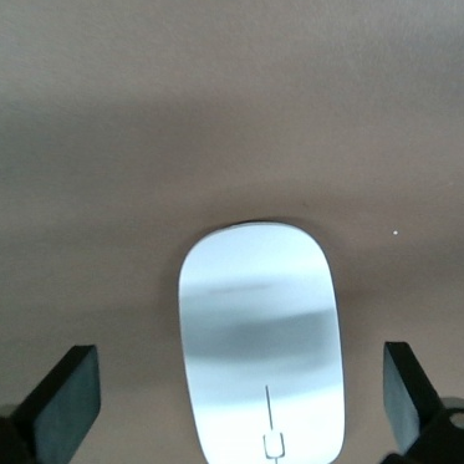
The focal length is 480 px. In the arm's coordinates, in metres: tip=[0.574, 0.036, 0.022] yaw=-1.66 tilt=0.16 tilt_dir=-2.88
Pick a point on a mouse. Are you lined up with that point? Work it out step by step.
Mouse: pixel (258, 296)
Where the gripper would land: (243, 319)
Error right in the picture ≈ 0.005 m
Error up in the picture ≈ 0.009 m
Picture right, in the arm's axes = (cos(yaw), sin(yaw)) = (cos(-1.66), sin(-1.66)) = (-0.089, -0.996)
Picture up, in the arm's axes = (-sin(yaw), cos(yaw)) = (0.996, -0.089)
Move = error right × picture right + error up × picture up = 0.005 × (-0.089, -0.996) + 0.009 × (0.996, -0.089) = (0.009, -0.006) m
New position = tip + move = (0.574, 0.036) + (0.009, -0.006) = (0.583, 0.030) m
Length of the move = √(0.009² + (-0.006)²) = 0.011 m
Lined up (within 0.02 m)? 0.011 < 0.02, so yes
